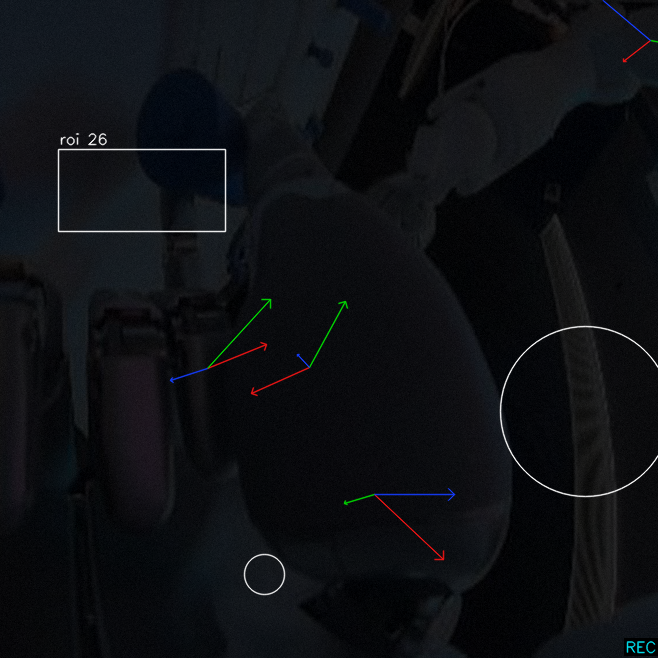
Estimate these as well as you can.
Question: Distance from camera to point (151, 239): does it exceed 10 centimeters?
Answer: yes

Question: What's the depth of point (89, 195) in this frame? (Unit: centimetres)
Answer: About 10.3 centimeters.

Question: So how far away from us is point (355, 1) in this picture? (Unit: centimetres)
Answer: That's 19.6 centimeters.

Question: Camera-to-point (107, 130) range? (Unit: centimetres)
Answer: Roughly 9.3 centimeters.

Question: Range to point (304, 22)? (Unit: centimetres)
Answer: Roughly 17.6 centimeters.

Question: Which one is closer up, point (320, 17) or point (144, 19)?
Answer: Point (144, 19) is closer to the camera.

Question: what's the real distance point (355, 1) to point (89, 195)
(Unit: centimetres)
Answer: It comes to 23.1 centimeters.

